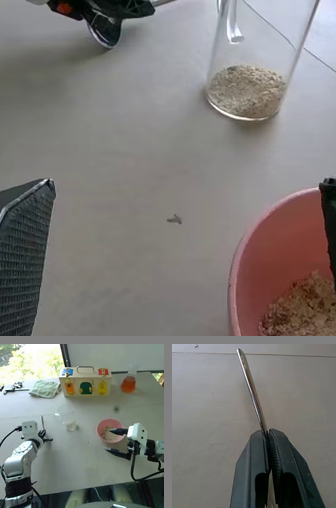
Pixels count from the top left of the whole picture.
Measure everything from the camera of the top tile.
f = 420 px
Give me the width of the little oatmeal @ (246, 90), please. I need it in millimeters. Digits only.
50
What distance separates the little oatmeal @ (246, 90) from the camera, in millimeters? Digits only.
291
